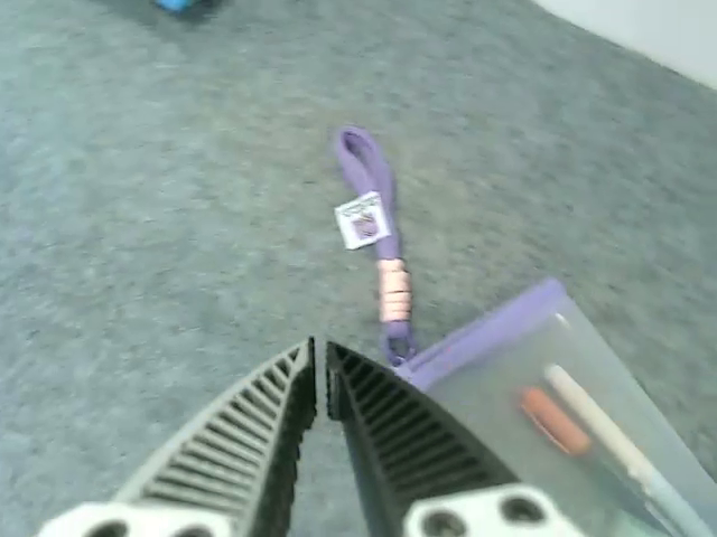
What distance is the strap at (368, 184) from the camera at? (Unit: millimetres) The depth is 329 millimetres.
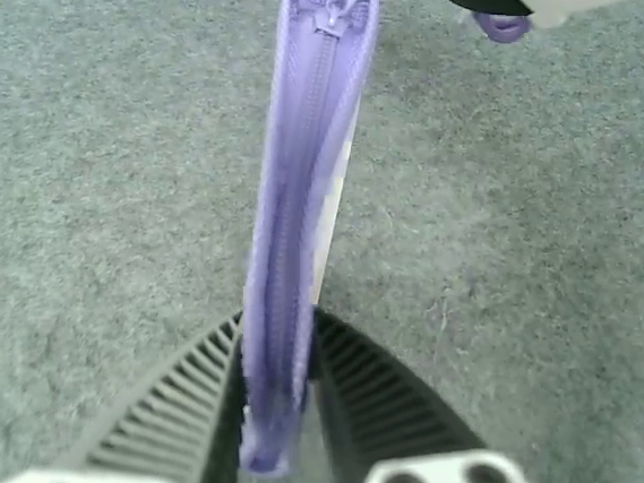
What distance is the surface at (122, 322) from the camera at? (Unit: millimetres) The depth is 300 millimetres.
